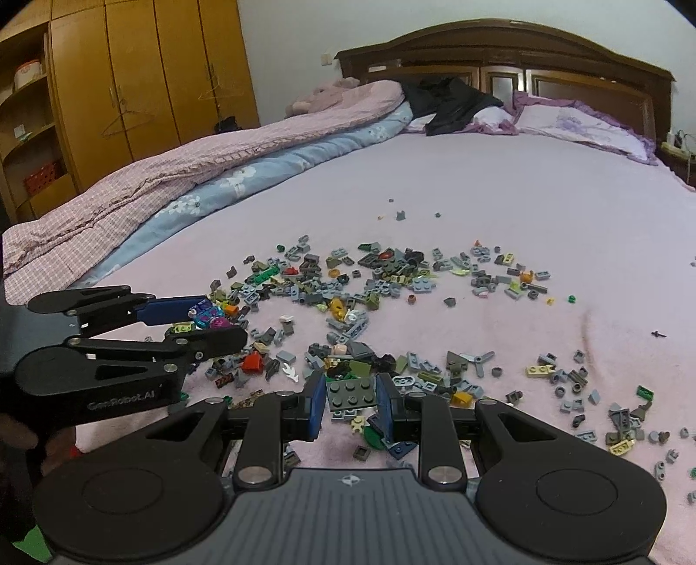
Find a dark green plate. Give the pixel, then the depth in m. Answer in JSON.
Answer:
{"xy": [352, 394], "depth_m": 0.132}

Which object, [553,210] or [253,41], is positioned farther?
[253,41]

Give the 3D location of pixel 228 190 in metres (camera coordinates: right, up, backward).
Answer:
(-0.297, 0.268, -0.702)

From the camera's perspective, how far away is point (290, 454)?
0.181 meters

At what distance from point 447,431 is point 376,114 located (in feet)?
4.753

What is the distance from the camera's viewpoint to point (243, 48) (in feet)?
6.571

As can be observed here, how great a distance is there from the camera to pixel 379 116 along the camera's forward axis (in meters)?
1.252

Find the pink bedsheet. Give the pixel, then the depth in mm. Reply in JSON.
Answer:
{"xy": [500, 191], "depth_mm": 516}

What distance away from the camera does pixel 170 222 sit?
1.945 ft

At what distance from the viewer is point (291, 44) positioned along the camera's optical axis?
6.107 ft

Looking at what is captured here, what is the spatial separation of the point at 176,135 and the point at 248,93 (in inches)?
31.09

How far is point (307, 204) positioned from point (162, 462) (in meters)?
0.569

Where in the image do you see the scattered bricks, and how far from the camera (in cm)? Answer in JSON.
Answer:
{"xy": [392, 278], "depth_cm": 31.5}

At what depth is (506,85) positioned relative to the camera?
4.366 feet

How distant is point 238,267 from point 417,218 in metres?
0.255

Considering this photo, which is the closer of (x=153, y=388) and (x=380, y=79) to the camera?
(x=153, y=388)

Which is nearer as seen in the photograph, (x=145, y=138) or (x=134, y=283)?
(x=134, y=283)

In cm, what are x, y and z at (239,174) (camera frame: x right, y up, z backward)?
(-28.7, 32.3, -73.7)

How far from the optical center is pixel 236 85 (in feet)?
6.905

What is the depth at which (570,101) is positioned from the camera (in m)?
1.133
